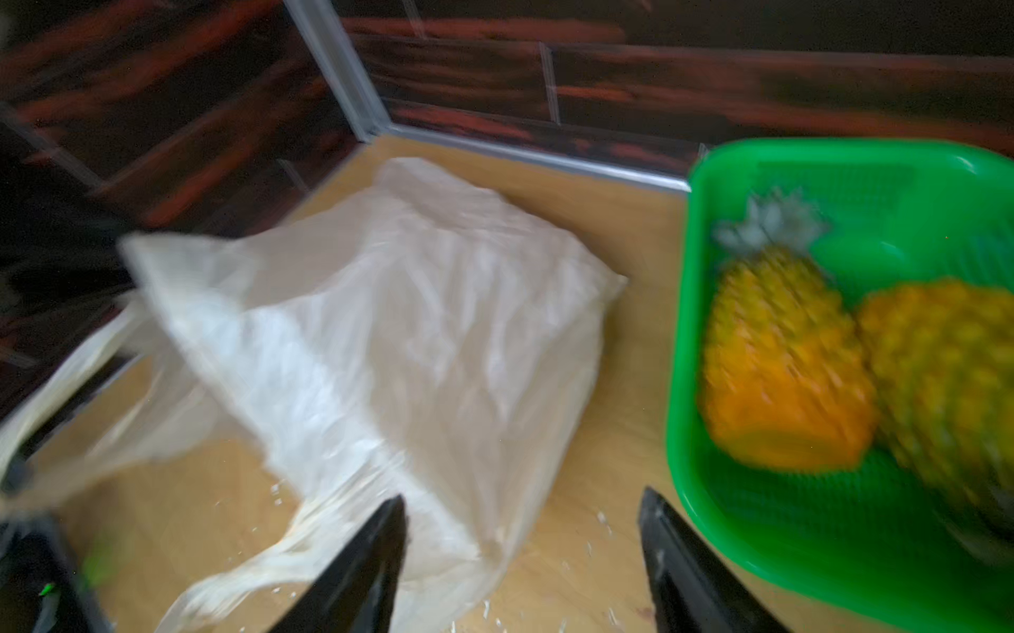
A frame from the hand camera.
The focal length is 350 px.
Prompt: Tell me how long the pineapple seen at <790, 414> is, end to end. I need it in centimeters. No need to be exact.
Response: 21 centimeters.

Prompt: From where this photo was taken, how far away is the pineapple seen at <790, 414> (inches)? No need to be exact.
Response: 9 inches.

